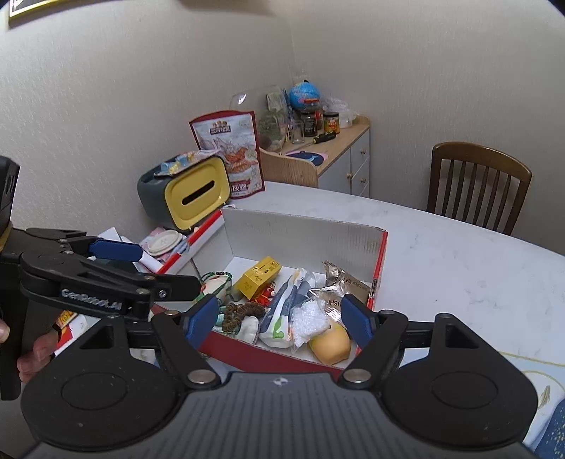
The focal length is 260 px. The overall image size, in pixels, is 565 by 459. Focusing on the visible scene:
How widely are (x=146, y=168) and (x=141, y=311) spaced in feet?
1.995

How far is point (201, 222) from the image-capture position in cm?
60.5

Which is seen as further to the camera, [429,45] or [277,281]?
[429,45]

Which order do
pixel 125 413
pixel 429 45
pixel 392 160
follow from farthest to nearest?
pixel 392 160, pixel 429 45, pixel 125 413

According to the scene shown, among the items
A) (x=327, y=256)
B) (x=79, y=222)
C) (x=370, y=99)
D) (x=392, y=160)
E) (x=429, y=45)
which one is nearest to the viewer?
(x=327, y=256)

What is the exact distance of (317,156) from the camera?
784mm

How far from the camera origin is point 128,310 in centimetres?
12.4

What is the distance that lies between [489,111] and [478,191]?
34.8 cm

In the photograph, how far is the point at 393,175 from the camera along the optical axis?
1.155 meters

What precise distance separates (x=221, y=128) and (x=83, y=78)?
1.245 ft

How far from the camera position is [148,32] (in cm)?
48.1

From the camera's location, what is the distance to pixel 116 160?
54.2 centimetres

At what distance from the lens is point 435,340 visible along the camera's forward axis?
0.220 feet

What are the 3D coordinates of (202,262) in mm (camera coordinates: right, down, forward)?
(-125, 45, 418)

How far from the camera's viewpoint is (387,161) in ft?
3.709

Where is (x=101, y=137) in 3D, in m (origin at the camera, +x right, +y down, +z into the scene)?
(-0.420, -0.231, 0.490)

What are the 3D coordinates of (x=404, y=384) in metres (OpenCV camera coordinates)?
(0.029, 0.035, 0.050)

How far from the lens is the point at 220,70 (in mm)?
728

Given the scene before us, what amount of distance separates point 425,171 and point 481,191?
28.5cm

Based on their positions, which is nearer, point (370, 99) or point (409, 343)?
point (409, 343)

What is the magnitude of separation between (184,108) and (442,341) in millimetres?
794

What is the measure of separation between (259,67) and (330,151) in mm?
452

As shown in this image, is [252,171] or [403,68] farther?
[403,68]
